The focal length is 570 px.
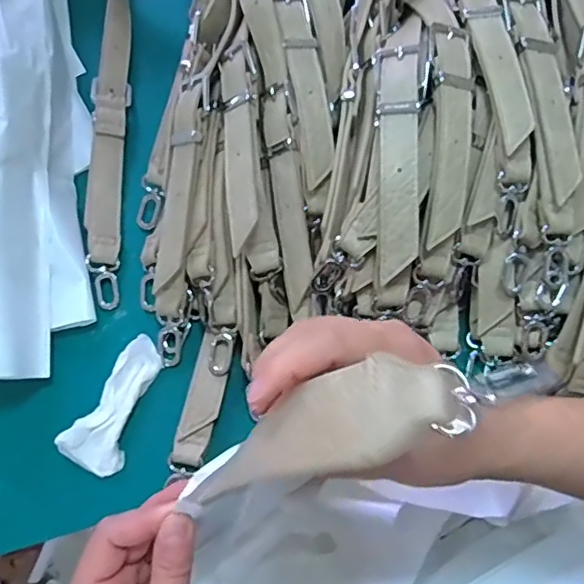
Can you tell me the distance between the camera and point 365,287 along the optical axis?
39.0 cm

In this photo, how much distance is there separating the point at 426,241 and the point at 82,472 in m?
0.286

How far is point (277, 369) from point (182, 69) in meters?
0.306

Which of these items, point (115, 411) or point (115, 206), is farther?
point (115, 206)

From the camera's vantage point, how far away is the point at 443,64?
1.284ft

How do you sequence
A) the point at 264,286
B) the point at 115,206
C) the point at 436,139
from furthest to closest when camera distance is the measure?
1. the point at 115,206
2. the point at 264,286
3. the point at 436,139

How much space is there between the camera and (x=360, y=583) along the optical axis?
43.3 centimetres

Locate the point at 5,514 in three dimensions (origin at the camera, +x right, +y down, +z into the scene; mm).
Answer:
(-199, 155, 396)

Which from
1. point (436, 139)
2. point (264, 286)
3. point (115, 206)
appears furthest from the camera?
point (115, 206)

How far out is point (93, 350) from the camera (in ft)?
1.425

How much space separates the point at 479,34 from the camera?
0.404 meters

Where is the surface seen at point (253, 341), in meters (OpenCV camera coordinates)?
(-0.027, 0.035, 0.405)

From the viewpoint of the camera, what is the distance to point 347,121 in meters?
0.414

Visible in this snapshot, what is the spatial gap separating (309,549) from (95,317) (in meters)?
0.248

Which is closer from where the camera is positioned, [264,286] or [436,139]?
[436,139]

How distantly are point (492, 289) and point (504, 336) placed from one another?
36mm

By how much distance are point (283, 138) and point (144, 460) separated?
0.822ft

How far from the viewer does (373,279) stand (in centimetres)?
37.8

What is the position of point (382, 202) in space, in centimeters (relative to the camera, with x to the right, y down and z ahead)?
(5.8, -5.7, 36.6)

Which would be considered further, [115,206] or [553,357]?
[115,206]

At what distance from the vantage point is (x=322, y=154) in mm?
409

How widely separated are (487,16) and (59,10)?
397 mm

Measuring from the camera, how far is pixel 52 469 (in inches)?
15.81
